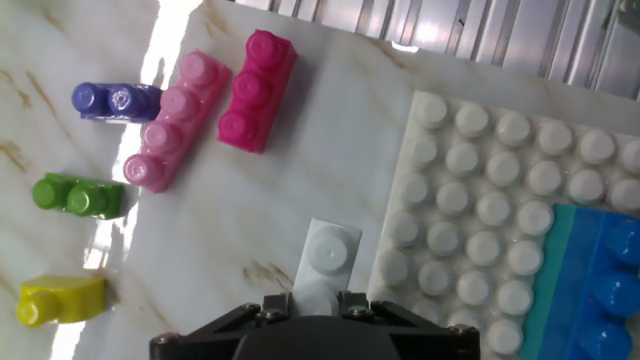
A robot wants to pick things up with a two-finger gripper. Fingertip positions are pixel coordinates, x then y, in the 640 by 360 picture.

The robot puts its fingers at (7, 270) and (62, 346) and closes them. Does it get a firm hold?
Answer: No

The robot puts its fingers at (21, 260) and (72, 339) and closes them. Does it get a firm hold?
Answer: Yes

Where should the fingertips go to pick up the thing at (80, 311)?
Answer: [[57, 328], [59, 271]]

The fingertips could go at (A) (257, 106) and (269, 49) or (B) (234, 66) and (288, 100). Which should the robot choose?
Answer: B

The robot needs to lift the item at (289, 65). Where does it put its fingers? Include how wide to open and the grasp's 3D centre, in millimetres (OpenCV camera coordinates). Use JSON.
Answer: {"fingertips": [[229, 82], [286, 104]], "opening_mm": 50, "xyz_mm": [-53, -67, 368]}

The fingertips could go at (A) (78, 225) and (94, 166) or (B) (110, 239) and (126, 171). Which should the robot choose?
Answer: A

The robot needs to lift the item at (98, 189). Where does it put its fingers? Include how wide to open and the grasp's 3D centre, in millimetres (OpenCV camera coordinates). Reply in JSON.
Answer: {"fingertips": [[79, 223], [88, 166]], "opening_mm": 52, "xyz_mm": [-211, 17, 401]}

